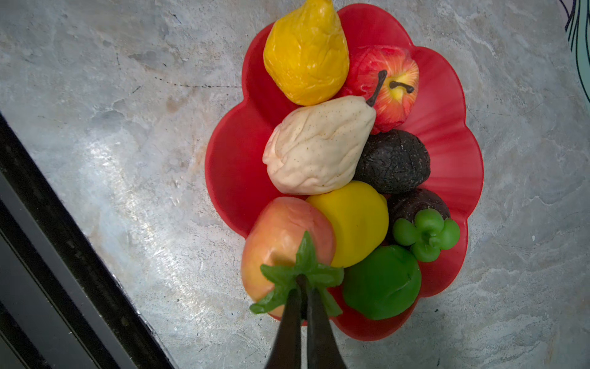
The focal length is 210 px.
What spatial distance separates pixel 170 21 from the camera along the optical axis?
0.17m

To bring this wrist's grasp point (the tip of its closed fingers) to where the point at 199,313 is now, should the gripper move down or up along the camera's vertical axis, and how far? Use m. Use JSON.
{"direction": "down", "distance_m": 0.053}

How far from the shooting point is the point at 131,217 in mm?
161

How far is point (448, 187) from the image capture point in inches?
8.67

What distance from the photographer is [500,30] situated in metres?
0.30

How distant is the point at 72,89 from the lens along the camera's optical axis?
5.94 inches

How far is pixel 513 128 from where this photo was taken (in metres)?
0.31

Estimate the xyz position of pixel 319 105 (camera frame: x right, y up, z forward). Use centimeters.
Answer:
(1.1, 4.7, 13.6)

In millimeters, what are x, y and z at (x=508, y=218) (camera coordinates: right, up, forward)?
(298, -51, 303)

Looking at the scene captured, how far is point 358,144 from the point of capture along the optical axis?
140 mm

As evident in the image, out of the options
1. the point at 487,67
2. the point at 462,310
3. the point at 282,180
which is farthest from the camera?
the point at 487,67

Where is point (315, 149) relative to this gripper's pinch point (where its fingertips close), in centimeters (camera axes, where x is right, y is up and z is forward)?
(0.9, 7.0, 4.0)

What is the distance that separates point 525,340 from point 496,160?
10.22 inches

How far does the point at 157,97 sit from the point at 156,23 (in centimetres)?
5.7

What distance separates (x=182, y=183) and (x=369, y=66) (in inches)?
6.65

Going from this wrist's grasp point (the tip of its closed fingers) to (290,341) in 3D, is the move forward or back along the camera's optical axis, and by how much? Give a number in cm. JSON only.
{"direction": "back", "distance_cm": 3.1}

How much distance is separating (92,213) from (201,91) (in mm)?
119

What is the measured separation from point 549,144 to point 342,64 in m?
0.43

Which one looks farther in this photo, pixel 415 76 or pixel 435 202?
pixel 435 202

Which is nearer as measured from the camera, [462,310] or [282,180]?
[282,180]

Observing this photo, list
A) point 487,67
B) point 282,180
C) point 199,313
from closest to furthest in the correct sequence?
point 282,180 → point 199,313 → point 487,67

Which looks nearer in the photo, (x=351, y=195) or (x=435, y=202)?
(x=351, y=195)

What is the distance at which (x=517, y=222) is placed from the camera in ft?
1.01

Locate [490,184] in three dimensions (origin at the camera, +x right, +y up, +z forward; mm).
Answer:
(263, -4, 292)

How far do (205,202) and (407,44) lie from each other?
221 mm

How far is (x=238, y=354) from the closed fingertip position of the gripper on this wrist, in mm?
140

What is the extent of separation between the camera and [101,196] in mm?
155
